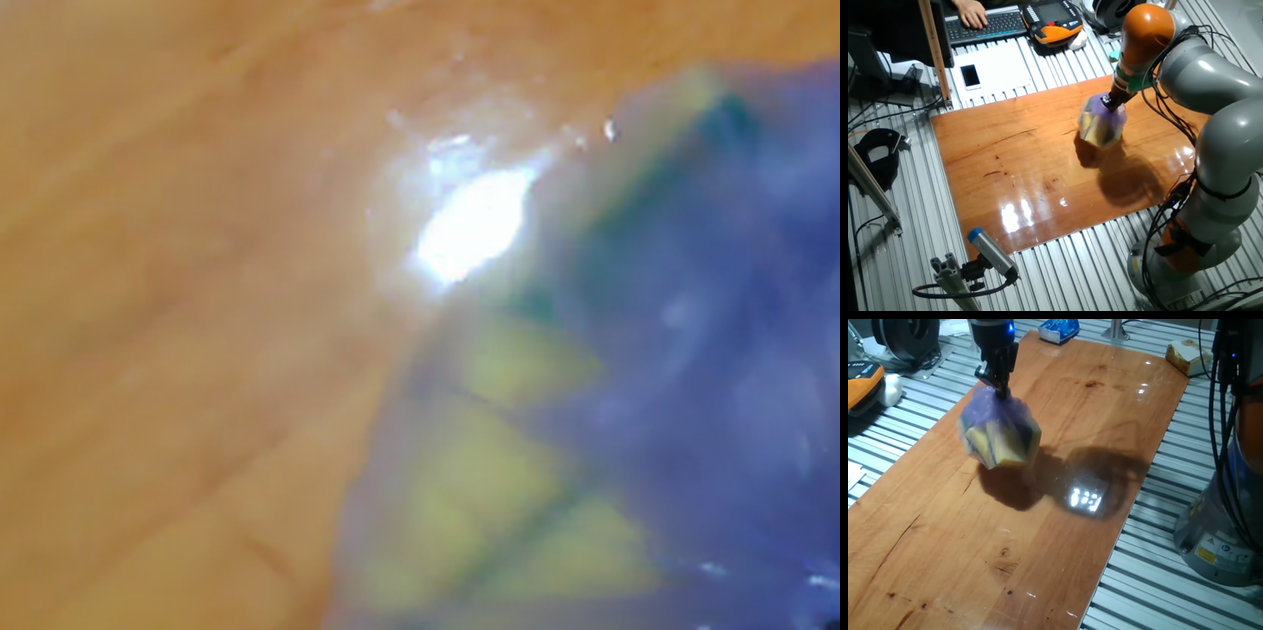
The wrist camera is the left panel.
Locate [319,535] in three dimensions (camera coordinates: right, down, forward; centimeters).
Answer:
(-3.0, 6.8, 43.8)

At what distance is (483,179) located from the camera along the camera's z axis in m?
0.431

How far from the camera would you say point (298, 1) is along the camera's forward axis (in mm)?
442

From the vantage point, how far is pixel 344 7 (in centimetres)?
43.9

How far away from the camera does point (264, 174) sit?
0.443 m

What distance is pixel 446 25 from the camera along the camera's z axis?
0.434m

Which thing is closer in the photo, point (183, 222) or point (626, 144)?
point (626, 144)

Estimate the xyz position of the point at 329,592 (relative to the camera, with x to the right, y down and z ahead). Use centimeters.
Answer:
(-2.8, 8.6, 43.6)

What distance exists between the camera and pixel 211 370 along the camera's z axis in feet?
1.460

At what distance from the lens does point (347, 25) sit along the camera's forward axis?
1.441 feet

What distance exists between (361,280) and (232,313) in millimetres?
42

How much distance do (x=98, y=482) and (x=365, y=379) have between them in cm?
8.8

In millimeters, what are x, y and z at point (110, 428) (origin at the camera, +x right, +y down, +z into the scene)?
(-94, 35, 450)

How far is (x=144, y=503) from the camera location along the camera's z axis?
17.62 inches

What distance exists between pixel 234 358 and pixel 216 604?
0.076 m

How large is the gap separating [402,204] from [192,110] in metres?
0.071

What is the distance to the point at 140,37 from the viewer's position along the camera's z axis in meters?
0.450

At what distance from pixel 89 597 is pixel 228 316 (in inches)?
3.82

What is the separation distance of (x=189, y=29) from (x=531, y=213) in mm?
123
